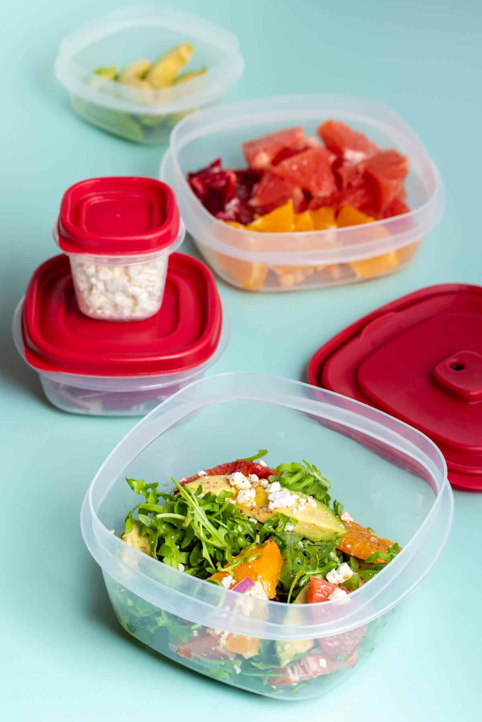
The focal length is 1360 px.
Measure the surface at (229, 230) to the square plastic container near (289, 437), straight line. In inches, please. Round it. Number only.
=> 7
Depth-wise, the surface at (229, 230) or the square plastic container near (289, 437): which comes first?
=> square plastic container near (289, 437)
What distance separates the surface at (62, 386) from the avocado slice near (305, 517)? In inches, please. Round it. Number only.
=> 7
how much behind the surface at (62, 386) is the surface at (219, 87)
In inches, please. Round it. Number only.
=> 9
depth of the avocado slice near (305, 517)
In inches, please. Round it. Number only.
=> 26
